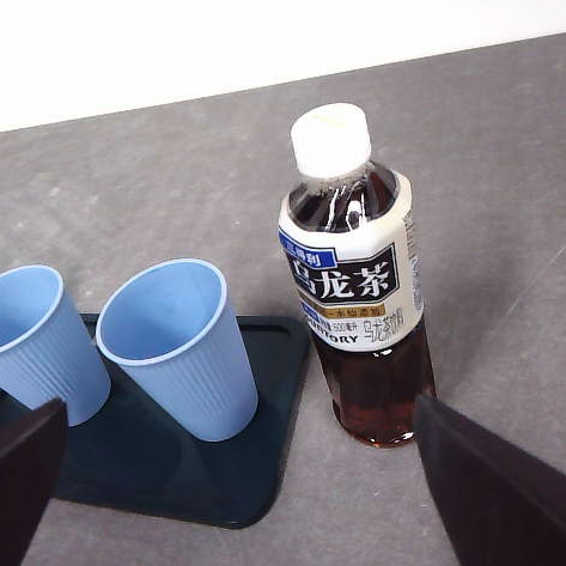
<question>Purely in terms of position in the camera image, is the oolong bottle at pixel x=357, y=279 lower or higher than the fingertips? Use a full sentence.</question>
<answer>The oolong bottle at pixel x=357, y=279 is higher in the camera image.</answer>
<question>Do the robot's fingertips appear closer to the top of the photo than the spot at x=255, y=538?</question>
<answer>Yes.</answer>
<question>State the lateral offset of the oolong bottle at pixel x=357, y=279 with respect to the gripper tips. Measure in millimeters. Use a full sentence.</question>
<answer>Seen from the wrist camera, the oolong bottle at pixel x=357, y=279 is offset from the fingertips by 50 mm to the right.</answer>
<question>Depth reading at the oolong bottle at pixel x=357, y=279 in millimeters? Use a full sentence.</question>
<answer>The depth of the oolong bottle at pixel x=357, y=279 is 232 mm.</answer>
